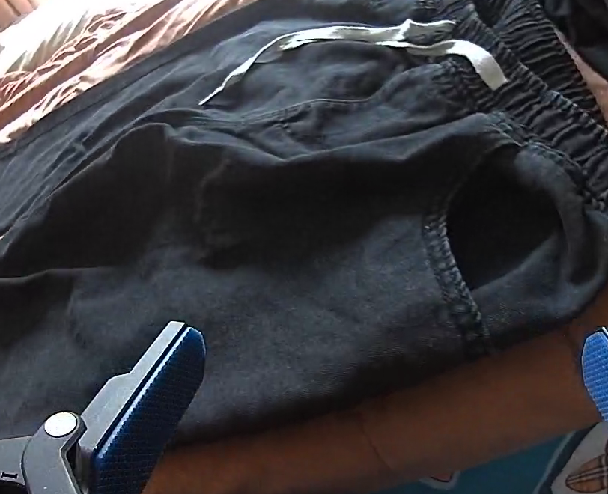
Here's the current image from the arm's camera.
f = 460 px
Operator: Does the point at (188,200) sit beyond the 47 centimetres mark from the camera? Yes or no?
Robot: no
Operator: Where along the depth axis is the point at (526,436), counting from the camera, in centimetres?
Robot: I'd say 15.2 centimetres.
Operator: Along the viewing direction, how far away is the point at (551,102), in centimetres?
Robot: Roughly 18.0 centimetres from the viewpoint.
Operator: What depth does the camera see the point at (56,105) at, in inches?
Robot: Around 22.6 inches.
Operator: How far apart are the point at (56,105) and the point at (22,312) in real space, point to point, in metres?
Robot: It comes to 0.404 metres.
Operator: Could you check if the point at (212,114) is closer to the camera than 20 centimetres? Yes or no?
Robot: no
